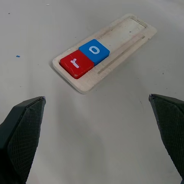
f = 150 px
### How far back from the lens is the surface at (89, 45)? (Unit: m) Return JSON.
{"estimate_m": 0.203}

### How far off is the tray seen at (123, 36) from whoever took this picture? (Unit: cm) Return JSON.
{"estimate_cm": 23.0}

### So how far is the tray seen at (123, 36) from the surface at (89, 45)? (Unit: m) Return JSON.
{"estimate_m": 0.061}

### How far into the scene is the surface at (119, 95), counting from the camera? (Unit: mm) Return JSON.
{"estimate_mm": 182}

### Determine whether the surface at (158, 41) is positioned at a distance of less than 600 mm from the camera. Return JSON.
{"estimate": true}

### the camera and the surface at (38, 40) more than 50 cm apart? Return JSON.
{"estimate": false}

